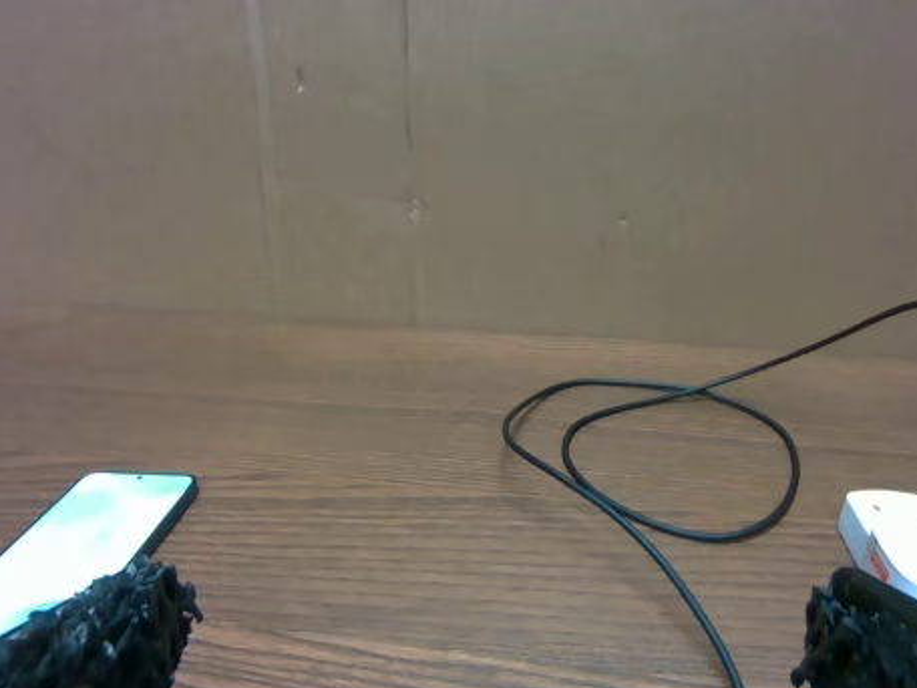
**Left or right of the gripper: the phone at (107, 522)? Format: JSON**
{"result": "left"}

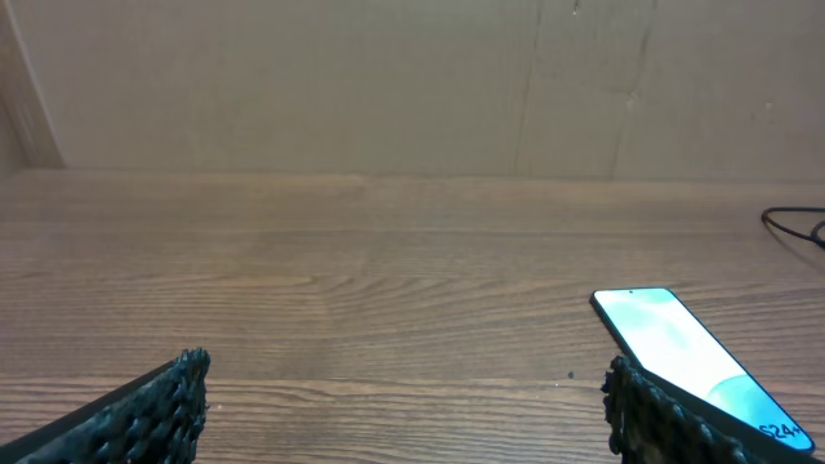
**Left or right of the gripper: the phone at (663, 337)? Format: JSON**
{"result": "right"}

